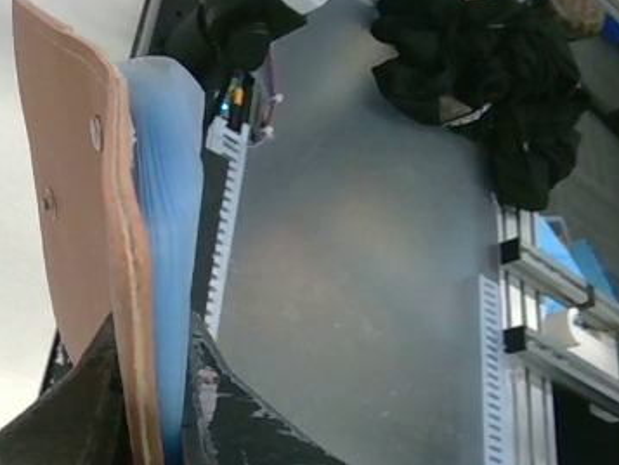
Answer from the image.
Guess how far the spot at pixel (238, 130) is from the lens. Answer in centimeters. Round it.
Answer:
70 centimeters
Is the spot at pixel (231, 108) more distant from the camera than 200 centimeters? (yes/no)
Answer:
no
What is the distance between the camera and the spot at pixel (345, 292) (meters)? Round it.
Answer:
0.73 meters
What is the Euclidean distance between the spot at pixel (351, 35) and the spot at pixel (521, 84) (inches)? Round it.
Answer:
8 inches
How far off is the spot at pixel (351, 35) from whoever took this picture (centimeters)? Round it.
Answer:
89 centimeters
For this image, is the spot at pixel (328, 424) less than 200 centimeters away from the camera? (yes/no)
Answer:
yes
